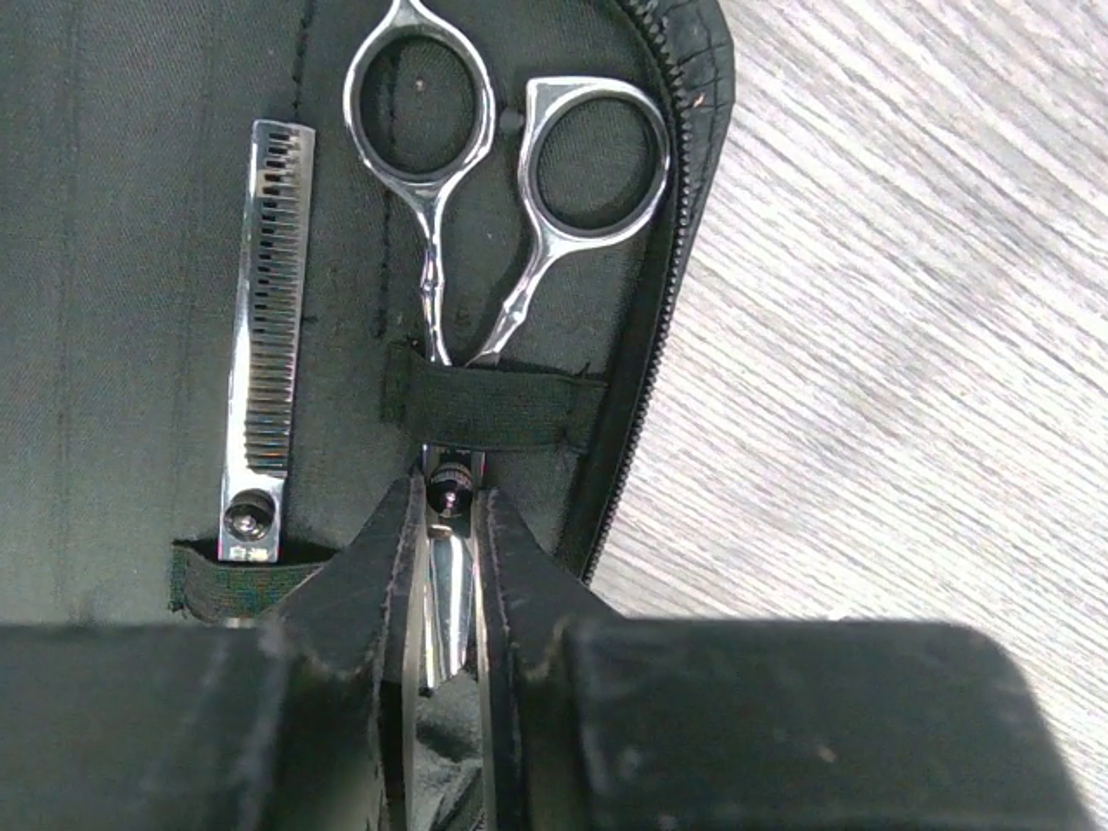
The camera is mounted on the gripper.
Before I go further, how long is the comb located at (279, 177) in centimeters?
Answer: approx. 8.8 cm
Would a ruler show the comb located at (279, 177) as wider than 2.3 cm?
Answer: no
